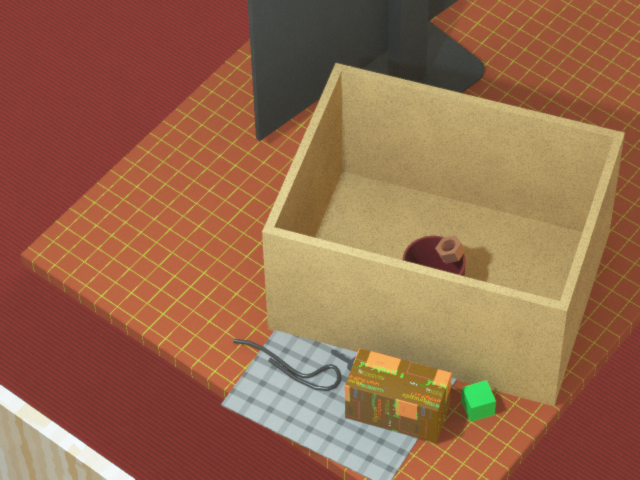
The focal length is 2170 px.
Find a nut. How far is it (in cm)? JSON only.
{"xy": [448, 245], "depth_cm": 292.3}
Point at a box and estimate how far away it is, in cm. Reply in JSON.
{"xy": [397, 395], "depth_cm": 278.3}
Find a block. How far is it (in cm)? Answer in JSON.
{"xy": [478, 401], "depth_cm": 283.2}
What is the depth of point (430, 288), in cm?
274.7
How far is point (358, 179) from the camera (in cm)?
309.5
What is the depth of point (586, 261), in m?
2.79
